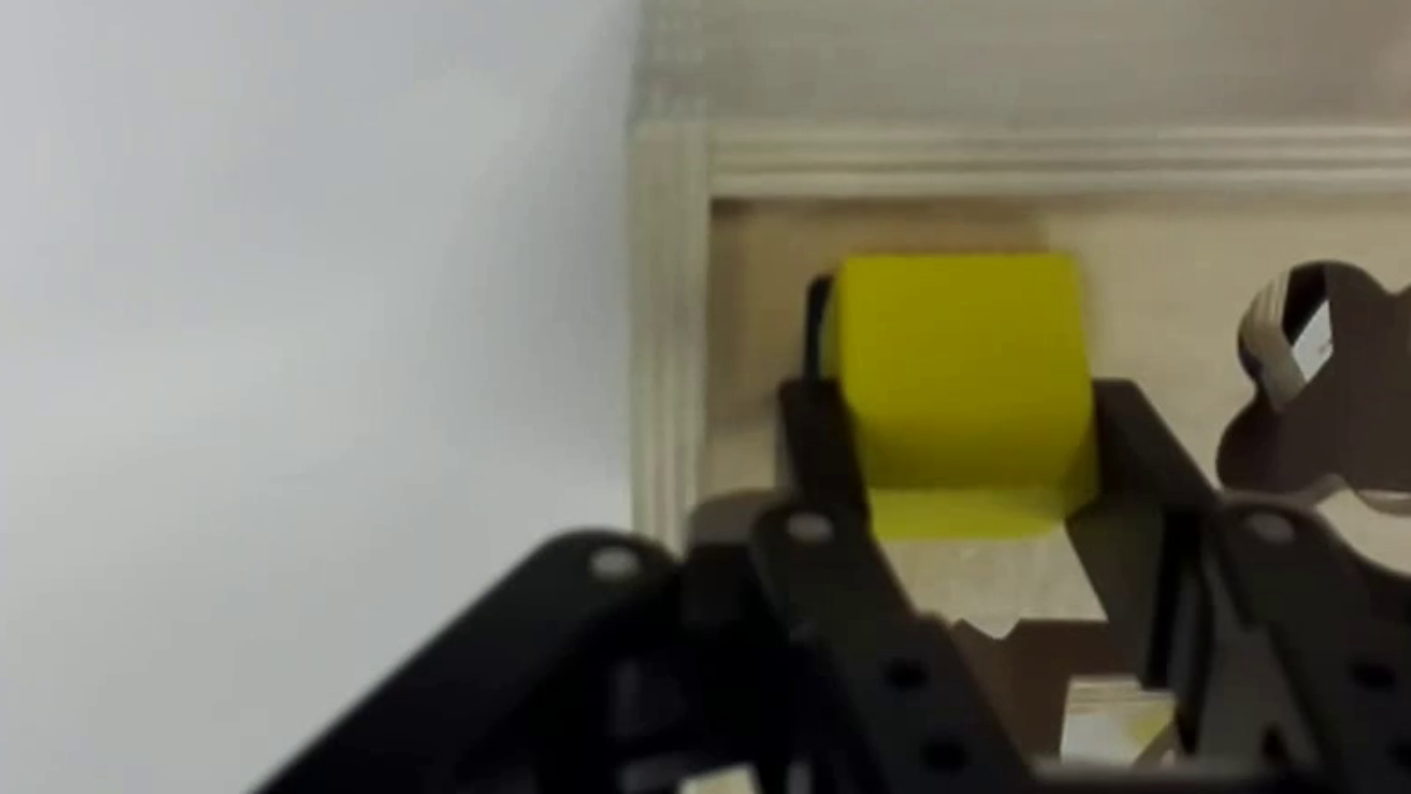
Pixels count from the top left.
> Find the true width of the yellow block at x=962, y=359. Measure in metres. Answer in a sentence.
The real-world width of the yellow block at x=962, y=359 is close to 0.030 m.
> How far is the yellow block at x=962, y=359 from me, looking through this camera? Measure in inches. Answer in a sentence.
The yellow block at x=962, y=359 appears at a camera distance of 6.3 in.
